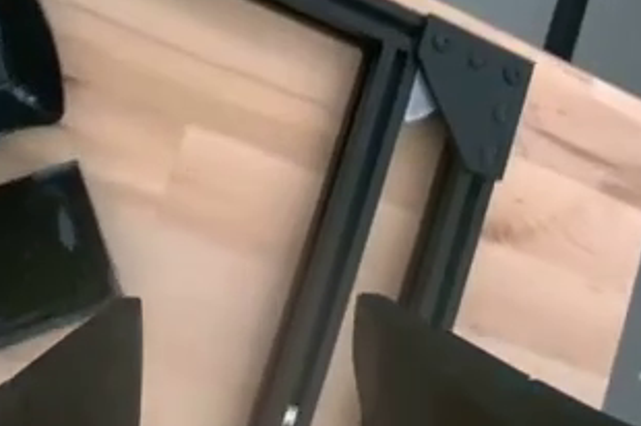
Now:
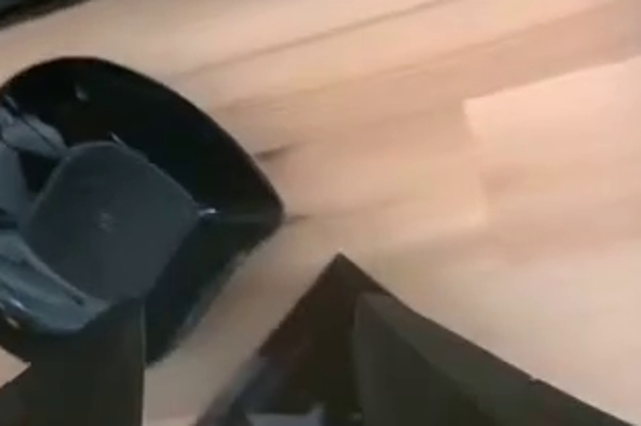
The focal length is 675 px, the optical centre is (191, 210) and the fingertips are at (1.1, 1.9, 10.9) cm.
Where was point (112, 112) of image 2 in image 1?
out of view
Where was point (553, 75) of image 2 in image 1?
[237, 140]
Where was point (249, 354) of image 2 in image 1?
out of view
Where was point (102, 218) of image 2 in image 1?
out of view
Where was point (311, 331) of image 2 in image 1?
[34, 195]
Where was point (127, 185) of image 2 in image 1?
out of view
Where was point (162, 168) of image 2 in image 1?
[2, 44]
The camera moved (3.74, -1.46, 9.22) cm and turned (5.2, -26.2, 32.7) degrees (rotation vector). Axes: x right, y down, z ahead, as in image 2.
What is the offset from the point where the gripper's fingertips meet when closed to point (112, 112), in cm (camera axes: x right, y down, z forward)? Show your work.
In image 1: out of view, so can't triangulate
Depth ≈ 19.7 cm
Right of the camera = (x − centre x) × depth / focal length = (112 − 191) × 19.7 / 675 = -2.3 cm
Down from the camera = (y − centre y) × depth / focal length = (112 − 210) × 19.7 / 675 = -2.9 cm
Offset = (right, down, depth) − fingertips = (-2.3, -2.9, 19.7) − (1.1, 1.9, 10.9) = (-3.4, -4.8, 8.8) cm
Would closing now pinch that exact spot? no
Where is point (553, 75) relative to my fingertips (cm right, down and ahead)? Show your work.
In image 1: (237, 140)
Lens distortion: small, but the point shifts too little to triangulate reliably
Depth ≈ 17.9 cm
Right of the camera = (x − centre x) × depth / focal length = (553 − 191) × 17.9 / 675 = 9.6 cm
Down from the camera = (y − centre y) × depth / focal length = (75 − 210) × 17.9 / 675 = -3.6 cm
Offset = (right, down, depth) − fingertips = (9.6, -3.6, 17.9) − (1.1, 1.9, 10.9) = (8.5, -5.5, 7.0) cm
Would closing now pinch that exact spot? no
